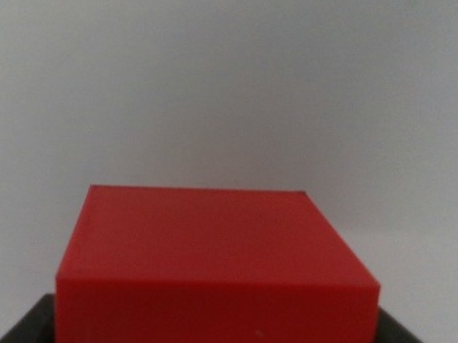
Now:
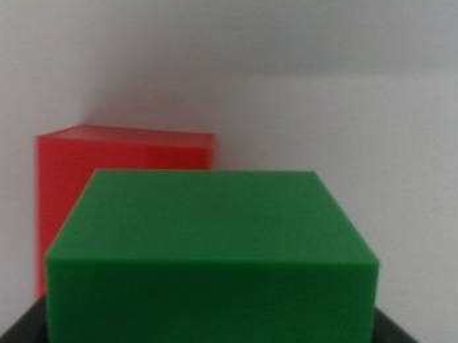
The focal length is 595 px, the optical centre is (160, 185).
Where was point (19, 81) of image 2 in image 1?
[39, 159]
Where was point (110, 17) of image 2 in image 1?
[153, 91]
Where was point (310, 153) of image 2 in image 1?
[384, 261]
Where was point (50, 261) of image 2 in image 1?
on the gripper
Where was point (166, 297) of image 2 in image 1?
moved
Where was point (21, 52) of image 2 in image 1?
[44, 125]
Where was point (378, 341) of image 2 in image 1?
on the gripper
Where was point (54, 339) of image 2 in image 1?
on the gripper
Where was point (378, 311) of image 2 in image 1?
on the gripper
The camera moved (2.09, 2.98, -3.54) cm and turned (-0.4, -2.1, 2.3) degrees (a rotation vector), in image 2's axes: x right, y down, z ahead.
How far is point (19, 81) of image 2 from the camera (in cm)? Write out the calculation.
In image 1: (39, 159)
Lens distortion: small
Corrected for the turn = (39, 159) rotated by (0.4, 2.1, -2.3) degrees = (60, 159)
Disparity in y = 159 - 81 = 78 px
Pixels from centre = 159 - 185 = -26 px
Depth = (focal length * move down - pixels from centre * move ahead) / disparity = (595 * 2.98 - (-26) * (-3.54)) / 78 = (1773.1 - 92.04) / 78 = 1681.06 / 78 = 21.6 cm
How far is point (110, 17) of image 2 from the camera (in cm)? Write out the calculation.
In image 1: (153, 91)
Lens distortion: small
Corrected for the turn = (153, 91) rotated by (0.4, 2.1, -2.3) degrees = (171, 87)
Disparity in y = 87 - 17 = 70 px
Pixels from centre = 87 - 185 = -98 px
Depth = (focal length * move down - pixels from centre * move ahead) / disparity = (595 * 2.98 - (-98) * (-3.54)) / 70 = (1773.1 - 346.92) / 70 = 1426.18 / 70 = 20.4 cm
